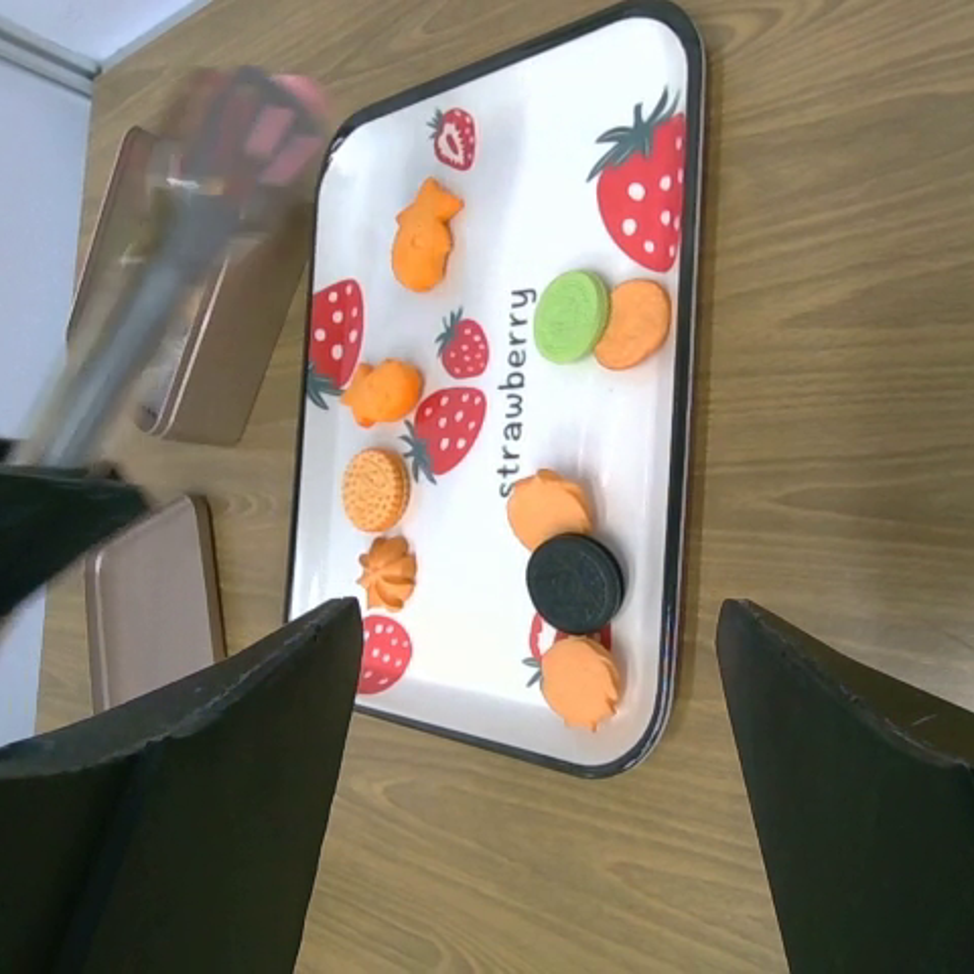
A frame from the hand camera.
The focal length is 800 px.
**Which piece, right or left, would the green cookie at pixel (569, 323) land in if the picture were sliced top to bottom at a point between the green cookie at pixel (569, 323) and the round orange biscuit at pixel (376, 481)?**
right

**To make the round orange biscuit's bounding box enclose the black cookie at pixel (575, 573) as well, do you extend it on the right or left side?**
right

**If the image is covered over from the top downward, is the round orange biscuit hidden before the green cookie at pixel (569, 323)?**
no

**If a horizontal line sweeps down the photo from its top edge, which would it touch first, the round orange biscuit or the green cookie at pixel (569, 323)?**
the green cookie

